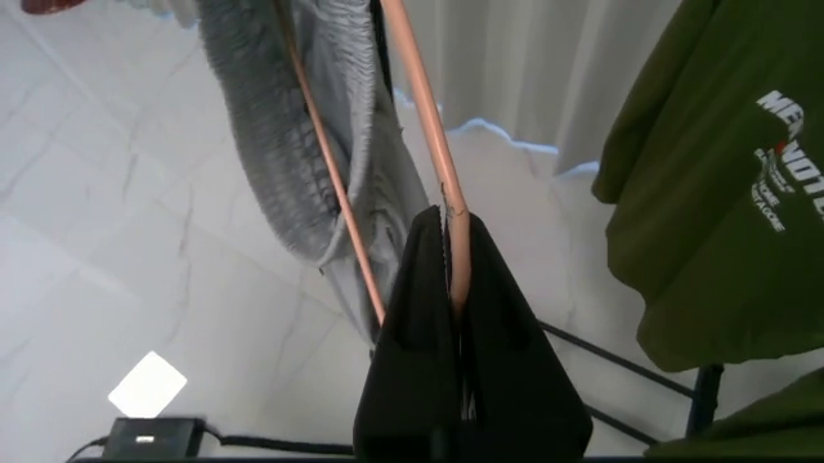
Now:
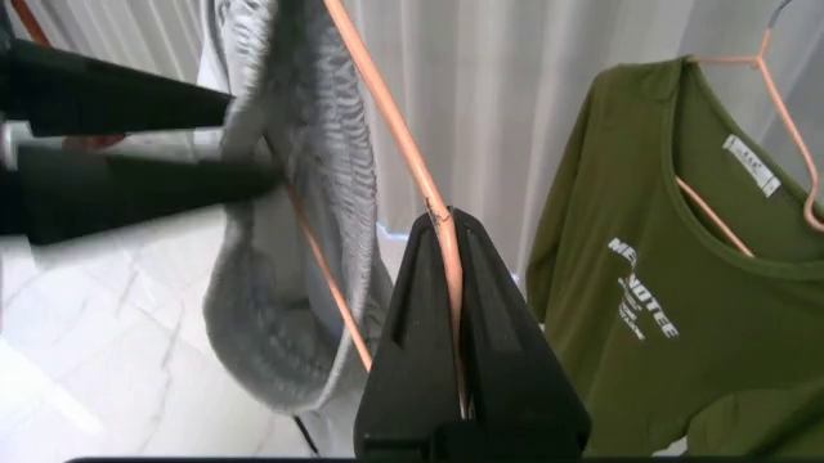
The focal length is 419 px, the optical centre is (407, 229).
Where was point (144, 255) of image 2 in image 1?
[141, 135]
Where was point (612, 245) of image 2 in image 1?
[764, 100]
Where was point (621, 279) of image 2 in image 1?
[760, 151]
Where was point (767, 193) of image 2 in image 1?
out of view
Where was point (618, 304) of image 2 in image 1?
[751, 184]
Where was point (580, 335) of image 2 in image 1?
[669, 220]
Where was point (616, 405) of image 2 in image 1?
[713, 305]
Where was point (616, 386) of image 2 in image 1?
[718, 284]
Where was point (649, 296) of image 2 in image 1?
[815, 174]
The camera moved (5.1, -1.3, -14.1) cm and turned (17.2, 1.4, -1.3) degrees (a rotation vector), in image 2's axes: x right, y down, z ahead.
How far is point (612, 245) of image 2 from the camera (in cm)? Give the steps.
In image 1: (764, 100)
Lens distortion: too large to triangulate
Estimated depth ≈ 55.5 cm
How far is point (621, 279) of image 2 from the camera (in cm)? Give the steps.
In image 1: (760, 151)
Lens distortion: too large to triangulate
Estimated depth ≈ 54.6 cm
